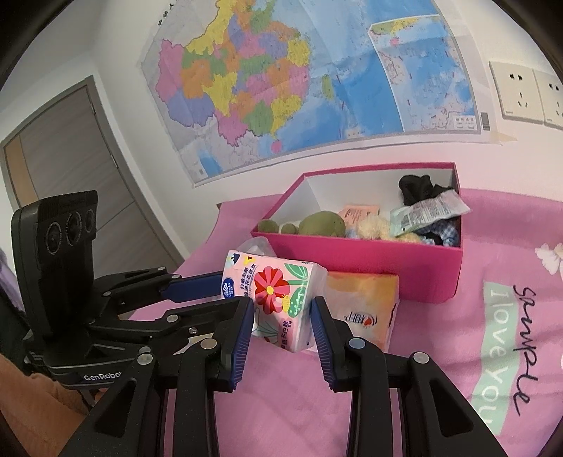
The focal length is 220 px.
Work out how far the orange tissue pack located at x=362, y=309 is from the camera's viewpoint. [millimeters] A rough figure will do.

181 mm

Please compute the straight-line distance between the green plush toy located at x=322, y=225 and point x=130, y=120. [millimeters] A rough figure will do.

1225 mm

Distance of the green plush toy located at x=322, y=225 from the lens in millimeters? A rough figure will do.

266 mm

